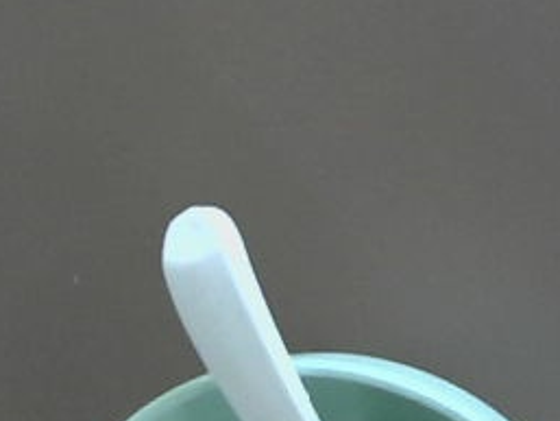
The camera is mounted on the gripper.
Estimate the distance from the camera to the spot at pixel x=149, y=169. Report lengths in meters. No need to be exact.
Roughly 0.28 meters.

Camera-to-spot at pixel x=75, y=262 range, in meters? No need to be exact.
It's about 0.29 meters away.

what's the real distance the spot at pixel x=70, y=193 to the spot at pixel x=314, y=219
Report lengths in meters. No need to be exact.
Around 0.07 meters.

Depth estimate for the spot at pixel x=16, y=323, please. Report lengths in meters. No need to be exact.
Roughly 0.30 meters from the viewpoint.

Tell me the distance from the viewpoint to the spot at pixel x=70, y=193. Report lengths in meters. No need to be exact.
Estimated at 0.29 meters.

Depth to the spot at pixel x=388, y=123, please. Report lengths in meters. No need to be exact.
It's roughly 0.26 meters from the lens.

